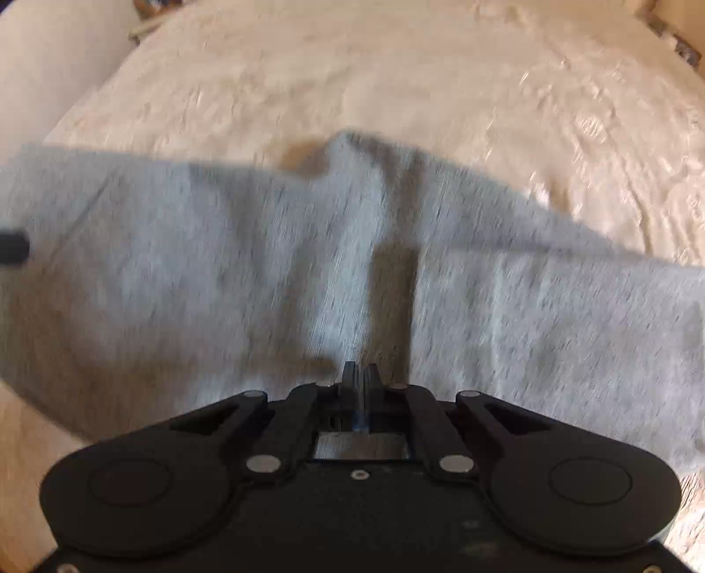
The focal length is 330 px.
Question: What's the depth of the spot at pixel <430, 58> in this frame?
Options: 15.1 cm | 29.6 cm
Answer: 29.6 cm

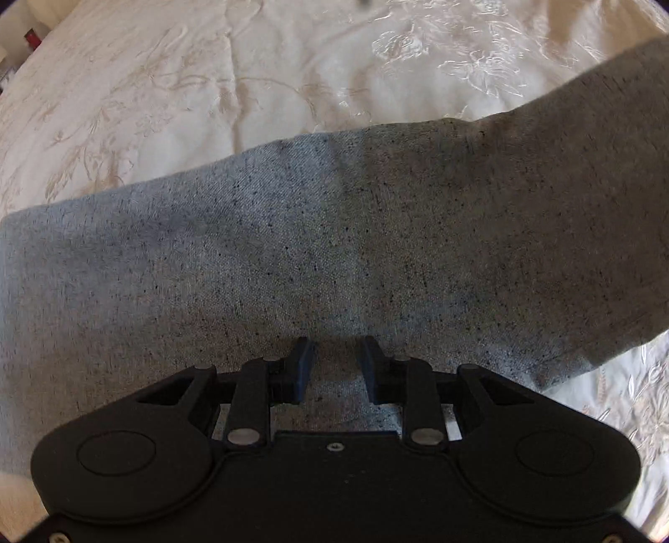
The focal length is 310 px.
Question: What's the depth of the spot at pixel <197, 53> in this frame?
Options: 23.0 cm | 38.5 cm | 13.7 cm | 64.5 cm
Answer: 23.0 cm

